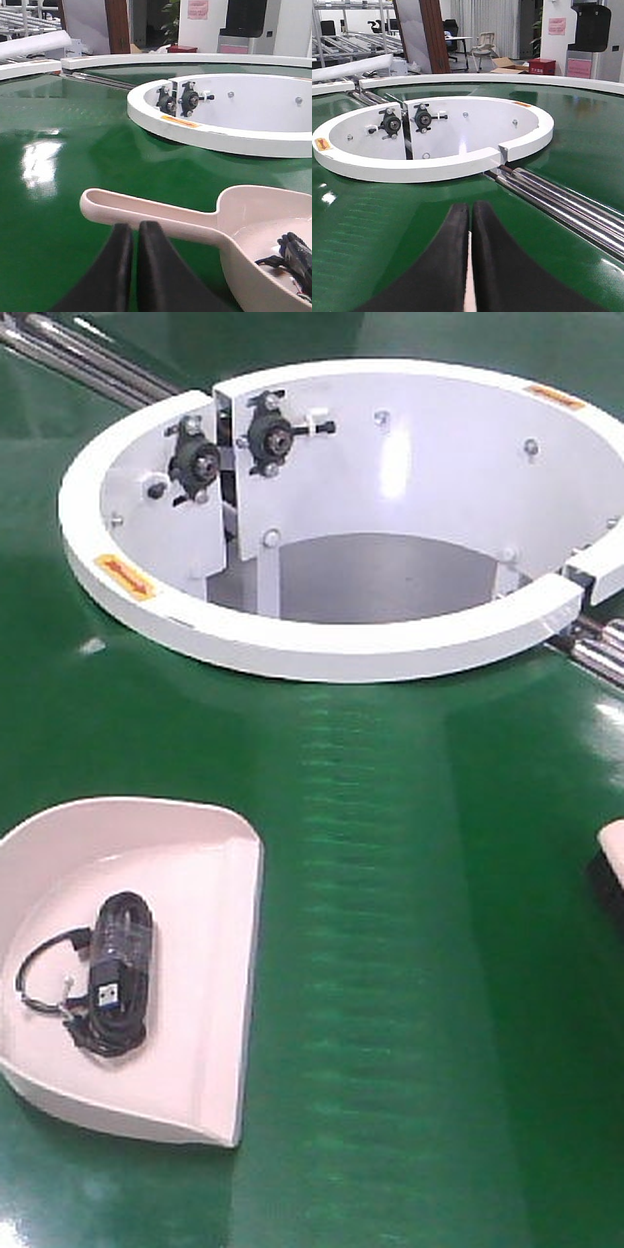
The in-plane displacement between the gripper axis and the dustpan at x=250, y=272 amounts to 8.8 centimetres right and 11.1 centimetres down.
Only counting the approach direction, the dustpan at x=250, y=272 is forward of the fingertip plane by 12.2 centimetres.
